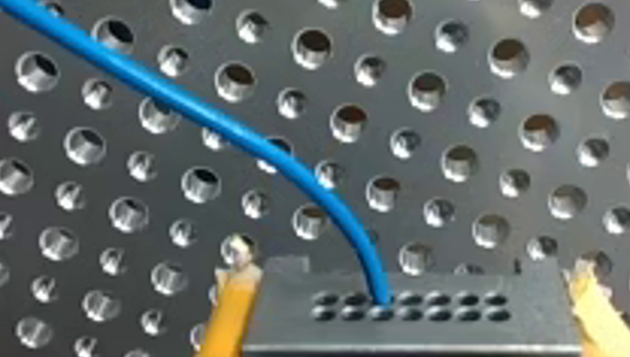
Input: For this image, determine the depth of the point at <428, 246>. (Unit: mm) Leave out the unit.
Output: 227
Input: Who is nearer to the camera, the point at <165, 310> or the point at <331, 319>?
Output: point at <331, 319>
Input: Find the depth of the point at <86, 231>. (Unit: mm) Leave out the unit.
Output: 232
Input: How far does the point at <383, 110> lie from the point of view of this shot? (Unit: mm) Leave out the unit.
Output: 213
